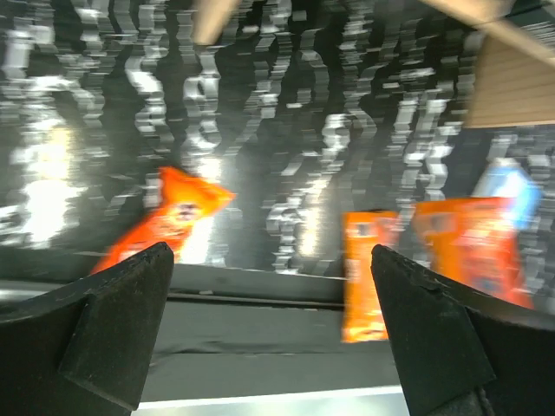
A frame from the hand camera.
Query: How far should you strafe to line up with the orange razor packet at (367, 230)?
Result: right by 11.3 cm
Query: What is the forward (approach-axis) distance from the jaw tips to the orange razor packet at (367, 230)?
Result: around 18.0 cm
